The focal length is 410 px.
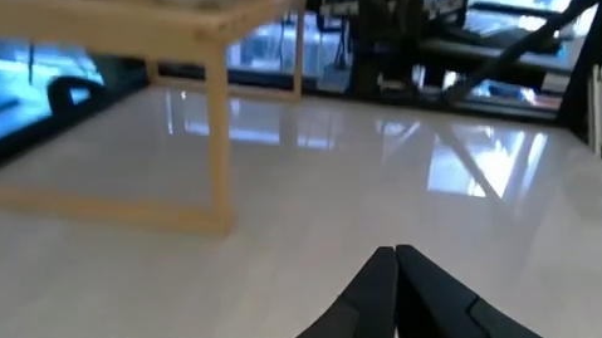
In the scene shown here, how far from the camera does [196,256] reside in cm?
32.3

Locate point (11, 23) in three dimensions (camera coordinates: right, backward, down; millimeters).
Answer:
(-188, -292, -94)

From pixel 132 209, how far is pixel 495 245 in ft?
1.059

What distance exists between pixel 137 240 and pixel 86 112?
30.5 centimetres

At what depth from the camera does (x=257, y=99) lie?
674mm

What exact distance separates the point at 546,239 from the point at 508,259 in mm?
62

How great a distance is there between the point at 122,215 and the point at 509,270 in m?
0.333

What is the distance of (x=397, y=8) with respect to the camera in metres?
0.482

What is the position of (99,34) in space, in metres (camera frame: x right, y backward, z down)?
(-0.131, -0.287, -0.088)

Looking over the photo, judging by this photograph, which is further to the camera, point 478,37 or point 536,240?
point 478,37

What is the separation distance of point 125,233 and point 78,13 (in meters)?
0.166

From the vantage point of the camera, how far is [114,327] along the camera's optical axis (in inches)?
10.22

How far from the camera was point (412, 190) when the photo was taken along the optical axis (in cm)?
43.9

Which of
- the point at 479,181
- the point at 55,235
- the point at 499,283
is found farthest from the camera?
the point at 479,181

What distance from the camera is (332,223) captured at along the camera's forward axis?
37.5 cm

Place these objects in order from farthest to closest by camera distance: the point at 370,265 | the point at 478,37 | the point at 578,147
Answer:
the point at 478,37
the point at 578,147
the point at 370,265

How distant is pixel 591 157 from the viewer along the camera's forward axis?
1.845 ft

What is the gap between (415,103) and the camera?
69.2 cm

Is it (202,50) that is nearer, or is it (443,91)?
(202,50)

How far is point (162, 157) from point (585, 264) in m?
0.441

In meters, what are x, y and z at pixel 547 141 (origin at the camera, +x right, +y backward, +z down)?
(0.389, -0.607, -0.044)

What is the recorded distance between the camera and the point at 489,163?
1.687 ft

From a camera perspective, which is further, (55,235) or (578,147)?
(578,147)
